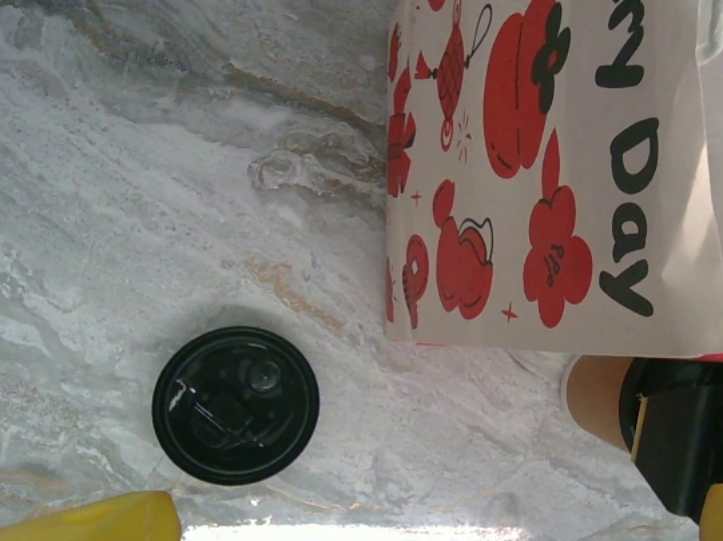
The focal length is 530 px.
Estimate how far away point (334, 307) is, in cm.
33.8
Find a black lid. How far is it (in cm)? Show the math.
Pixel: (237, 393)
Endpoints: (153, 406), (318, 406)
Size in the image = 318 − 153 = 165 px
Actual size ≈ 8.9 cm
Depth = focal length × actual size / size in the image = 530 × 8.9 / 165 = 28.6 cm
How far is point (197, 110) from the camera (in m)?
0.311
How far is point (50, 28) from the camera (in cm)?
28.7
